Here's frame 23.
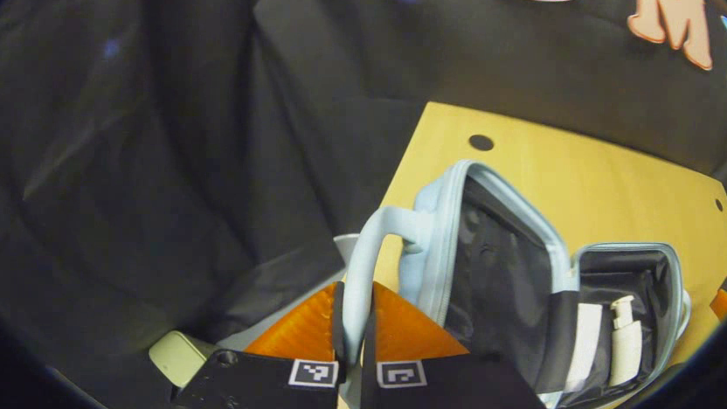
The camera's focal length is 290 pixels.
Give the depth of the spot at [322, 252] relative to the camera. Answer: 965 mm.
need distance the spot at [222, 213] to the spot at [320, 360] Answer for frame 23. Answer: 650 mm.
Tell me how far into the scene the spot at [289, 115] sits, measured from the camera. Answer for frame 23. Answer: 677 mm.
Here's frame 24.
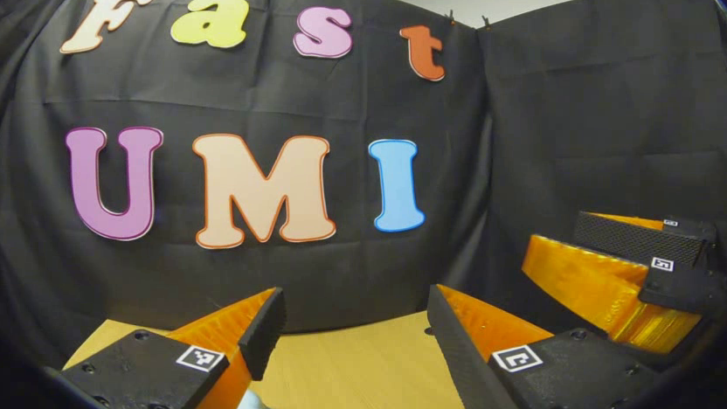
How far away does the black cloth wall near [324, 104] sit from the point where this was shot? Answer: 735 mm.
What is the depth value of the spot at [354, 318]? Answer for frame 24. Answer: 835 mm.
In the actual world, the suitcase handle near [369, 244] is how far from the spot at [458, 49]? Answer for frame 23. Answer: 552 mm.
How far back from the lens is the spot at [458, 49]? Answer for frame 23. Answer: 480 mm.
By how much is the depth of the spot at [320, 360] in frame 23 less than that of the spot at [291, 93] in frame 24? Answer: 617 mm.
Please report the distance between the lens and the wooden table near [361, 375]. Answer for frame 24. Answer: 517 mm.
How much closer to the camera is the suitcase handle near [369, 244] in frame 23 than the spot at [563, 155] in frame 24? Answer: 662 mm.
